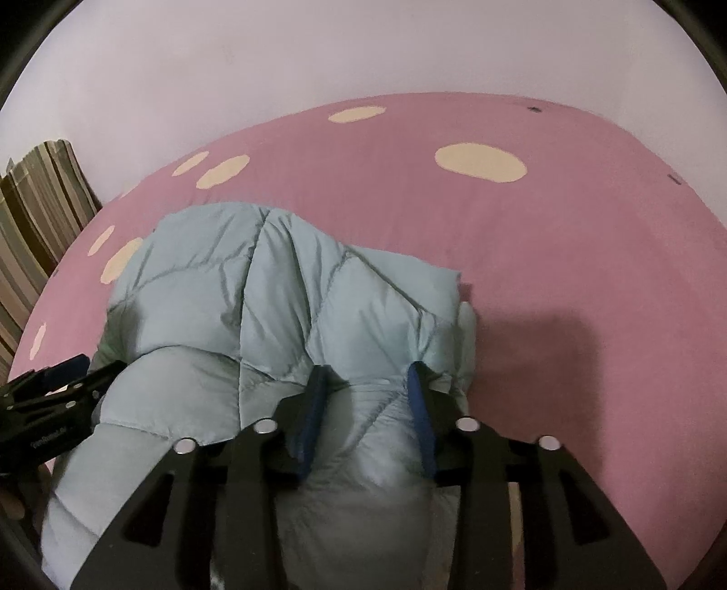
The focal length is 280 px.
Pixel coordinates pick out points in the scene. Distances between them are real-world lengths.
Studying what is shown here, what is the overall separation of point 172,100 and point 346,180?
1.900 ft

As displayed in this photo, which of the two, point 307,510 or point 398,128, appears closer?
point 307,510

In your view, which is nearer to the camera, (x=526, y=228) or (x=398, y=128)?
(x=526, y=228)

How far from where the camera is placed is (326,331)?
12.6 centimetres

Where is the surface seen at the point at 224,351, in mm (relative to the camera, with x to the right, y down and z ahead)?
(-72, 24, 128)

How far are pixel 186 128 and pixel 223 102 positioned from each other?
0.13 m

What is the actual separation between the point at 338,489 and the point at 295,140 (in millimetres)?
462

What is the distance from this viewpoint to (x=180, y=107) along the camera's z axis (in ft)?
1.42

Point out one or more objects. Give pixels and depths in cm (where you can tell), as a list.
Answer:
- jacket [218,282]: 14.2 cm
- pink sheet [568,227]: 18.5 cm
- pale wall [364,55]

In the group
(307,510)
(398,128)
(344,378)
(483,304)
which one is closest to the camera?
(307,510)

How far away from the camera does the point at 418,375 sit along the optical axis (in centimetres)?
10.1

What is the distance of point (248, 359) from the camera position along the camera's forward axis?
12.2 cm

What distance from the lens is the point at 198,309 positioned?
0.14 metres

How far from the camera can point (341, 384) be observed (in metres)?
0.11

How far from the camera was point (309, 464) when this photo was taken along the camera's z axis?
6.9 centimetres

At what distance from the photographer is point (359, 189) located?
26.0cm

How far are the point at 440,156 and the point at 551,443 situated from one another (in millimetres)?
299

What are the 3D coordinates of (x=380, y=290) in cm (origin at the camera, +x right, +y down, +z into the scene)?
(0.5, -0.6, 12.3)
